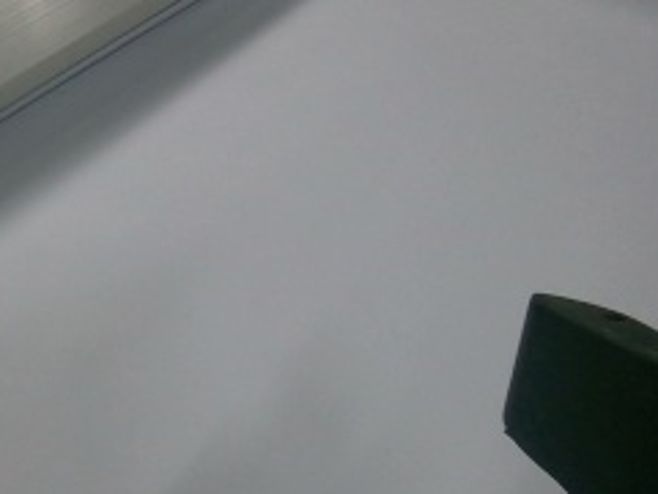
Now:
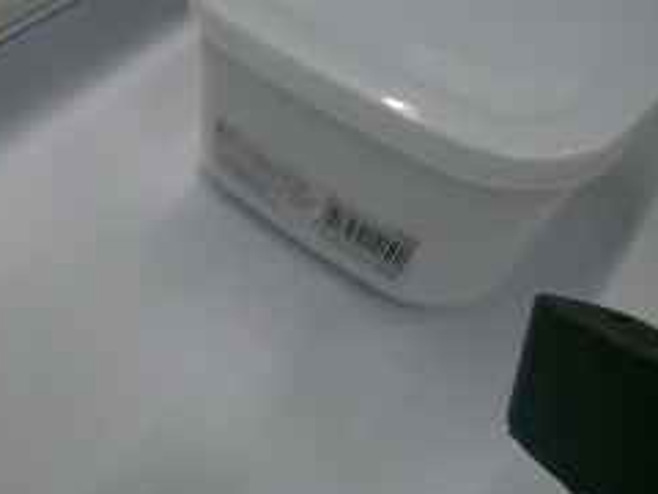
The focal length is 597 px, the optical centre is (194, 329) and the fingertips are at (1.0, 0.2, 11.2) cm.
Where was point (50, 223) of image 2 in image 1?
[94, 250]
